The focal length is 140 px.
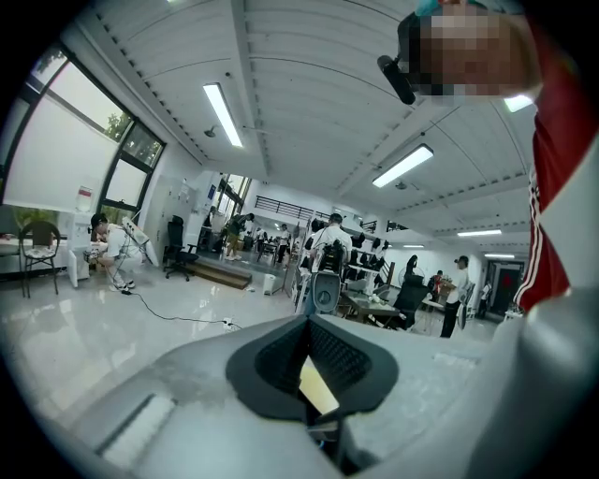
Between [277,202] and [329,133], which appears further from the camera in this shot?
[277,202]

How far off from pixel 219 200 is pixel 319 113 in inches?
164.08

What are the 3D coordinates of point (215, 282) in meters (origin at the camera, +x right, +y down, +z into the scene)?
(-1.745, 0.815, 2.537)

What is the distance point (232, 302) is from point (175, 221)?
74.93 inches

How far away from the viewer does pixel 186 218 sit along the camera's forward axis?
8.551ft

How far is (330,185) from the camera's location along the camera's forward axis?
10.913ft

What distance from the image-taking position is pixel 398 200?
298.0 centimetres

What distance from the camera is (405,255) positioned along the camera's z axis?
480.4cm

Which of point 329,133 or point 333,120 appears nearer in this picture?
point 333,120

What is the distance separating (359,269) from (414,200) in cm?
207.3

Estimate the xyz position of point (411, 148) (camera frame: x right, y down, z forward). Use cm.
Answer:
(151.6, -130.5, 145.7)

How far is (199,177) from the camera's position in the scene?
3.158m

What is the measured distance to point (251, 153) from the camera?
265.4 cm

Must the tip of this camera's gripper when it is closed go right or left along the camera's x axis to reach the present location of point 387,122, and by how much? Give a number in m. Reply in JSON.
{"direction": "right", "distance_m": 1.023}

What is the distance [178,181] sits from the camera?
2.119 meters

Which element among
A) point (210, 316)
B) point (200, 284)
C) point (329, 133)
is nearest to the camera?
point (210, 316)

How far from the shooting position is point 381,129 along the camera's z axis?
4.548 ft

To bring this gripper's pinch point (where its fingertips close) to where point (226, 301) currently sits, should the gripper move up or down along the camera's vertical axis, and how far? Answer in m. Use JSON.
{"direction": "down", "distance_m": 0.894}

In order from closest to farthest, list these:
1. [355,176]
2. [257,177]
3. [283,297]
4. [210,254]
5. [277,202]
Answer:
[355,176]
[283,297]
[257,177]
[210,254]
[277,202]

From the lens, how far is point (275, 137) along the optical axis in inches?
81.25

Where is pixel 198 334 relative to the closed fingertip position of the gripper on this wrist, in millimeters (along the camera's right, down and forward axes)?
(-1075, 906, 999)

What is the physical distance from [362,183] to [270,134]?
6.916 feet

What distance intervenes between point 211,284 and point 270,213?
2732mm

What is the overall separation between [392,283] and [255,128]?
640.5 centimetres

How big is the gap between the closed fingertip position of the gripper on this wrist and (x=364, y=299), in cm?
194.8

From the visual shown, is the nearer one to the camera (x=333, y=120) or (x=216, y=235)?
(x=333, y=120)

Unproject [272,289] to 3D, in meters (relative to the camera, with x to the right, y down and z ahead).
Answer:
(-0.616, 1.004, 2.842)
